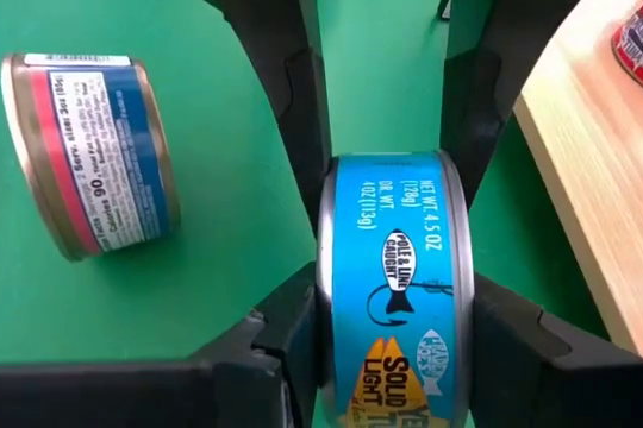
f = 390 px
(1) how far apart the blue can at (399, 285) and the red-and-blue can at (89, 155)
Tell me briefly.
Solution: Close to 11.6 cm.
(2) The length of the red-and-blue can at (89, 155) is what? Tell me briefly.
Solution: Somewhere around 7.6 cm.
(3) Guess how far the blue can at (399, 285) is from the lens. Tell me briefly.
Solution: The blue can at (399, 285) sits about 8.5 cm away.
